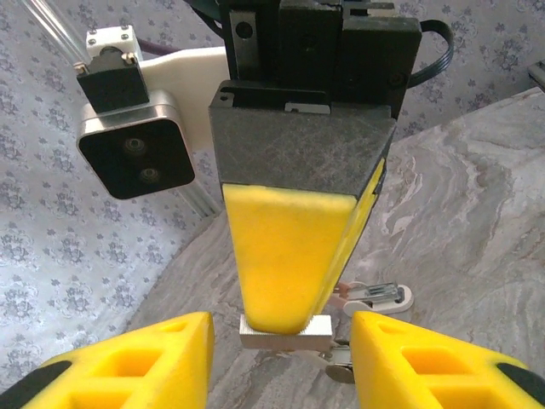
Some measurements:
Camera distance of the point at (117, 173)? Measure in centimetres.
14.7
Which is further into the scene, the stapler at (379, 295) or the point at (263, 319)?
stapler at (379, 295)
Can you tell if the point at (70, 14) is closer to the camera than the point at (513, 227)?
No.
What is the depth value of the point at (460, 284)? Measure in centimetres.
30.6
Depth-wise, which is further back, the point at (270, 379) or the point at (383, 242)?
point at (383, 242)
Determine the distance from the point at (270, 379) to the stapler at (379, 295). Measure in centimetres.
14.2
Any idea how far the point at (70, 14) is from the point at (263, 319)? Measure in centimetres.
81.0
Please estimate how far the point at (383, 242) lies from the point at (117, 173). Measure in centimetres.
33.3
